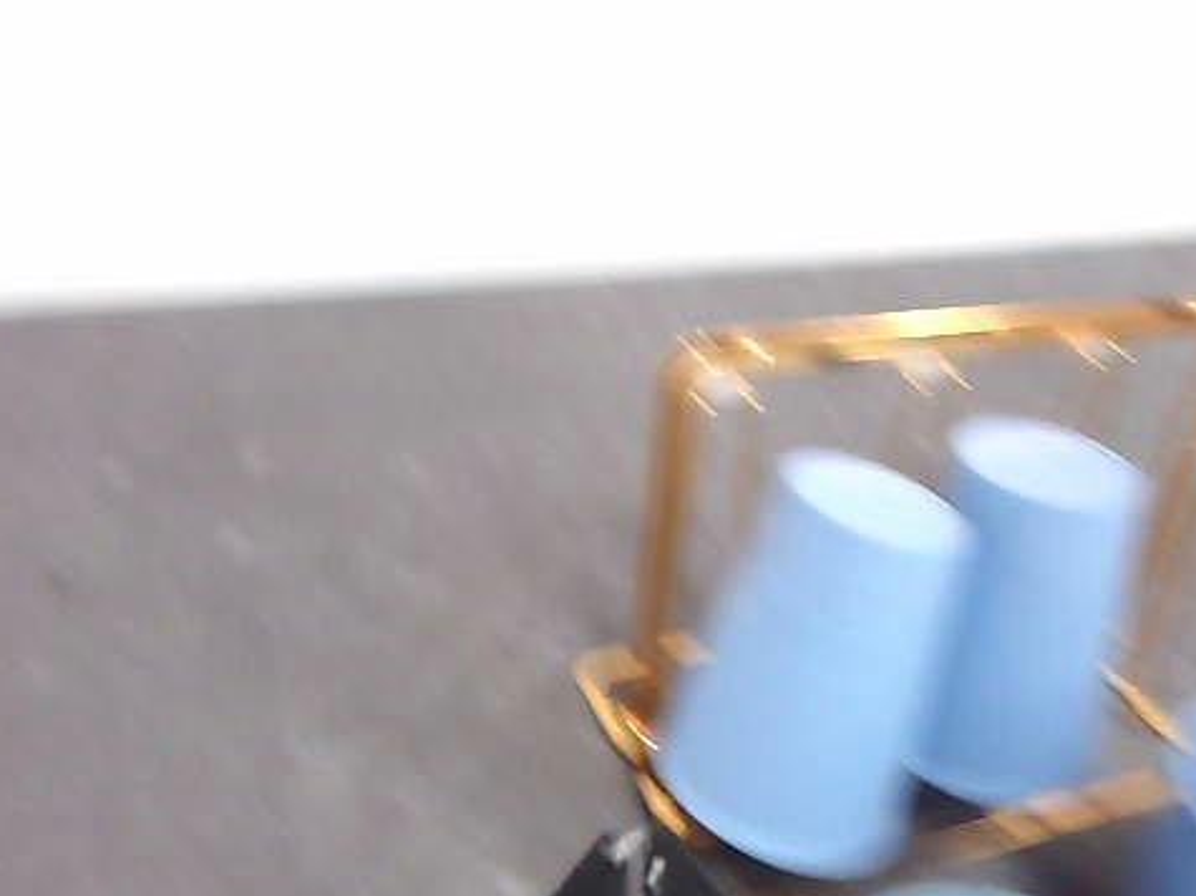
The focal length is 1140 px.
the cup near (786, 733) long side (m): 0.129
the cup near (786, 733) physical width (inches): 2.7
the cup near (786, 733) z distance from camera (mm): 345
